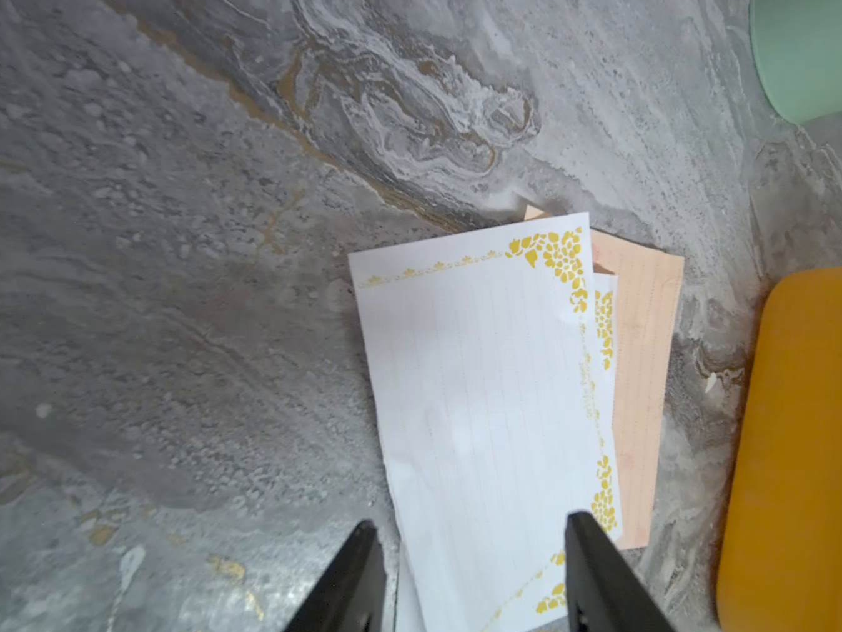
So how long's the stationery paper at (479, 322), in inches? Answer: Somewhere around 5.9 inches.
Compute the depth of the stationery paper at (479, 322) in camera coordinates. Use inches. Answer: That's 6.0 inches.
